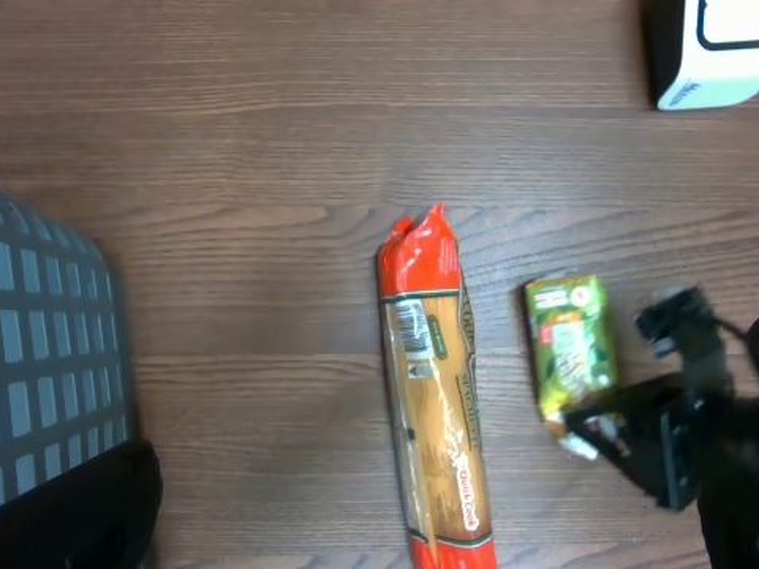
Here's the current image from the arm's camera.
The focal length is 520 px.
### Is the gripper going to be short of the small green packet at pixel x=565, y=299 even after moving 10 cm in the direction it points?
Yes

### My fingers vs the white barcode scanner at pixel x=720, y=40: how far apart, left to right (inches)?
right by 9.1

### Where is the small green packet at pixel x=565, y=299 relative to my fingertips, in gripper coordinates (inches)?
right by 4.2, down by 4.3, forward by 10.9

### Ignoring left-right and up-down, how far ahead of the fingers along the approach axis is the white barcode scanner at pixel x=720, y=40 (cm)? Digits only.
36.9

